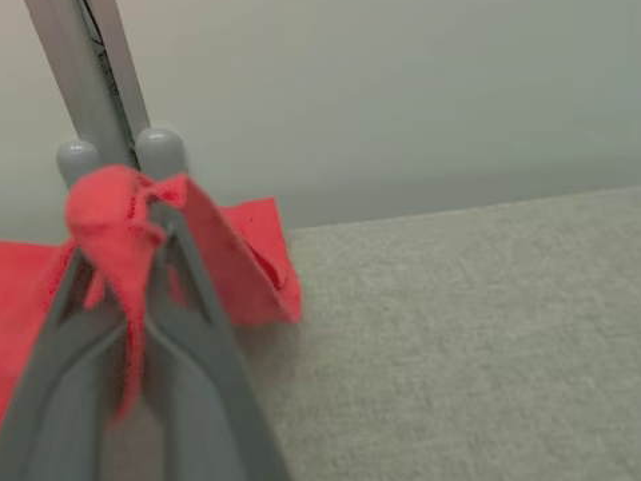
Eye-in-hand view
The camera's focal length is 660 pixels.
- The surface at [251, 158] or the surface at [482, 291]: which one is farther away from the camera?
- The surface at [251, 158].
- Can you tell me whether the surface at [345, 241] or the surface at [401, 434] is closer to the camera?
- The surface at [401, 434].
- I want to know how far the surface at [375, 47] is from the camera.
- 498 millimeters.
- what depth is the surface at [366, 35] at
- 491 millimeters.
- What's the camera's distance to the surface at [200, 23]?
- 465 millimeters.
